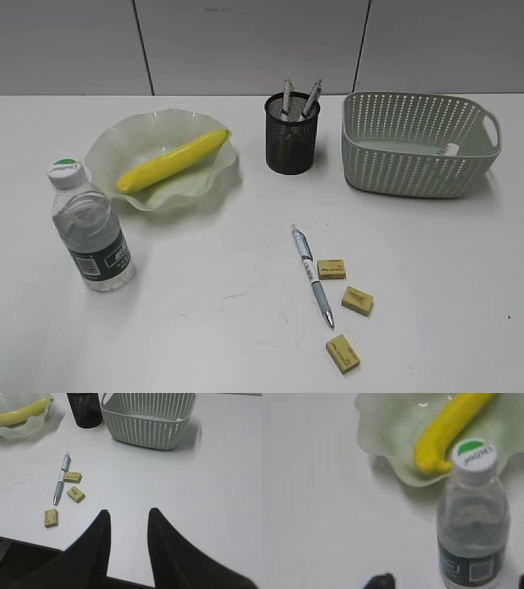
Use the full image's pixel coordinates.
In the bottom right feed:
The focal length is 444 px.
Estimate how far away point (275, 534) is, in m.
0.457
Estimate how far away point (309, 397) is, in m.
0.581
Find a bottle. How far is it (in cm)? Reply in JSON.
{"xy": [472, 526], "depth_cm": 32.6}
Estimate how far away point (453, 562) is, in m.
0.361
